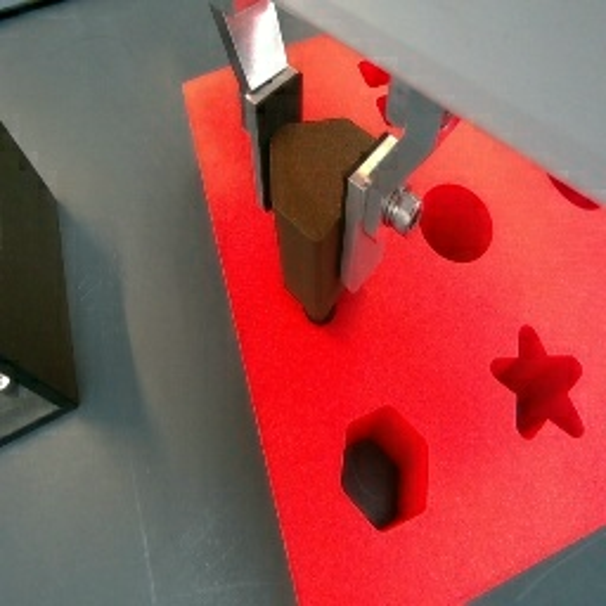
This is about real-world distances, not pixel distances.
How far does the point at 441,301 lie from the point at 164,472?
155 millimetres

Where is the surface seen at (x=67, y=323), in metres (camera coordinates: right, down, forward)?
(-0.137, 0.009, 0.220)

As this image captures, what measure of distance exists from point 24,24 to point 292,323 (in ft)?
1.10

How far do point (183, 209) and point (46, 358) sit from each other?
10.7cm

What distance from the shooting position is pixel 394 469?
7.58 inches

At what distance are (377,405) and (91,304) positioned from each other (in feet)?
0.60

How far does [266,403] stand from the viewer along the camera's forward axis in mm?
154

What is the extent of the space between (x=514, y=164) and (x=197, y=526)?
21.7 centimetres

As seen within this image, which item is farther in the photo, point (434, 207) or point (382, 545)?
point (434, 207)

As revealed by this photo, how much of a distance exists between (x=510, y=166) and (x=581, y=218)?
38 millimetres

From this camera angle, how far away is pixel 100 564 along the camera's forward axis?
181 millimetres

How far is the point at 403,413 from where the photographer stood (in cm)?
15.2

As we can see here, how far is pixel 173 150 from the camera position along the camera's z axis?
269 millimetres

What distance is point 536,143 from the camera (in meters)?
0.06

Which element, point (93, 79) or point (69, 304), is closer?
point (69, 304)

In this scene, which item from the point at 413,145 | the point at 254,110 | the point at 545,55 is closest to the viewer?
the point at 545,55

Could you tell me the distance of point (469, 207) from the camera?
0.19 meters

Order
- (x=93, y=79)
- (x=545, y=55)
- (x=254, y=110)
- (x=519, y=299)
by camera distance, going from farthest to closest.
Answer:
(x=93, y=79) > (x=519, y=299) > (x=254, y=110) > (x=545, y=55)

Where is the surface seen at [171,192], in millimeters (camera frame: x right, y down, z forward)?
(-87, -57, 256)

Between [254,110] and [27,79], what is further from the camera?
[27,79]

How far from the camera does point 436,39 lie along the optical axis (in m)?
0.07

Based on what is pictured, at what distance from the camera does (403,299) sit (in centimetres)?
16.9

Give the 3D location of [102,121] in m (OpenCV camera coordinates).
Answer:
(-0.148, -0.104, 0.280)
